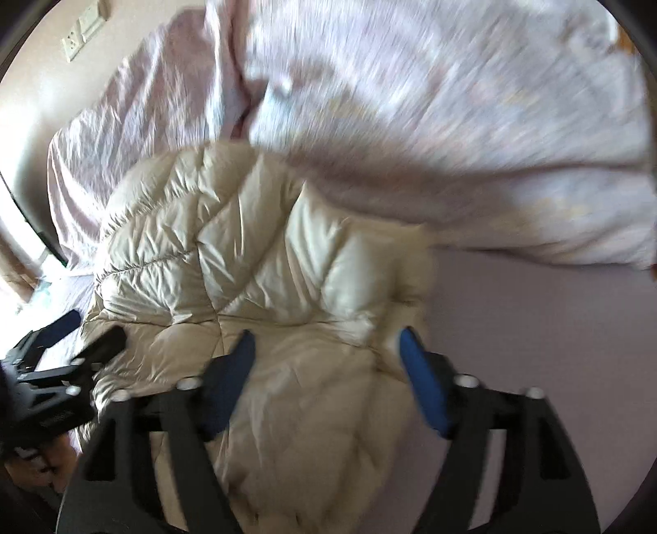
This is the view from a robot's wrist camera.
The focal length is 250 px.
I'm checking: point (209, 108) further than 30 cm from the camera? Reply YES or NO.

NO

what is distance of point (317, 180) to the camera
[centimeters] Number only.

18.6

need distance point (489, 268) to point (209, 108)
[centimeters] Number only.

26.7

